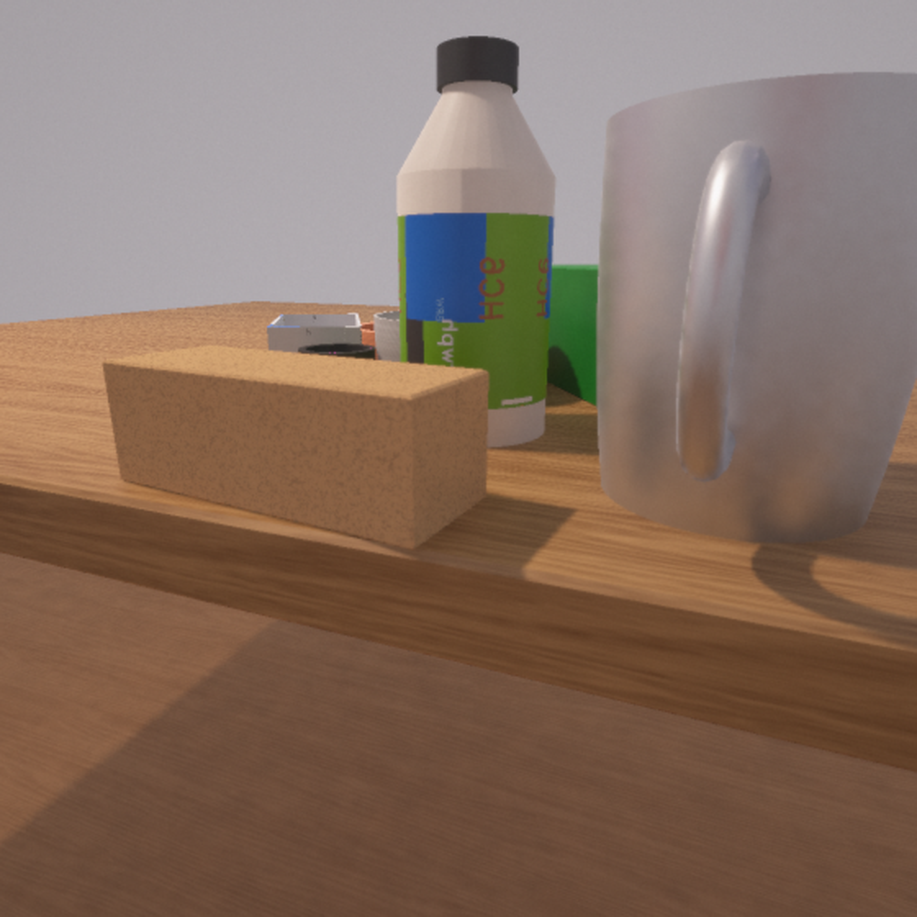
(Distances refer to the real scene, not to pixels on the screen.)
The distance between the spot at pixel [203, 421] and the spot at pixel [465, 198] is 5 in.
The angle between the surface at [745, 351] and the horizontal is 87°.
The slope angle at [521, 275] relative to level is 90°.
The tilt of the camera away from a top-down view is 73°.
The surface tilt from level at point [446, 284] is 90°.
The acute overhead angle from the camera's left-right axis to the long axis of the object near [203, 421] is 28°.
